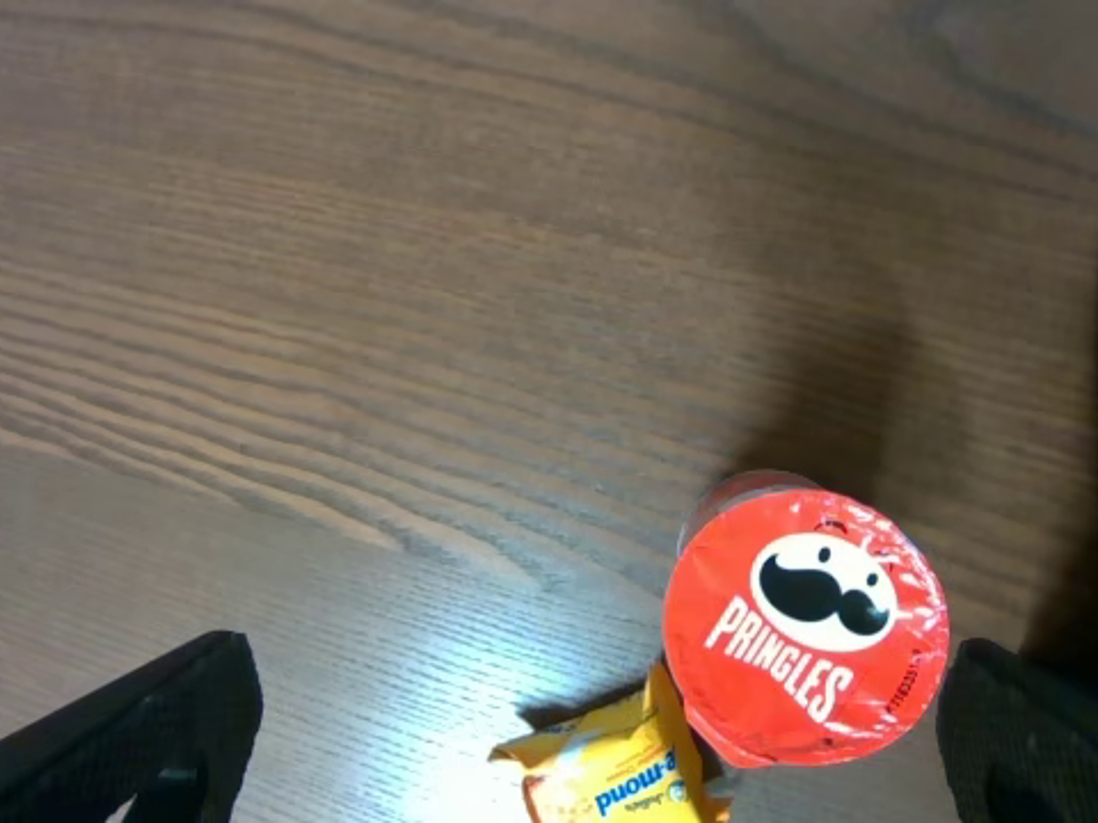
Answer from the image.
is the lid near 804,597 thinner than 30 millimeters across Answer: nope
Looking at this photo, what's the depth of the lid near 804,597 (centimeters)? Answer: approx. 19.0 centimeters
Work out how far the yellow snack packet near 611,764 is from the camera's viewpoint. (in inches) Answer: approx. 10.3 inches
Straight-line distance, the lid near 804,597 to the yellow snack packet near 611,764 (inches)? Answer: approx. 4.6 inches
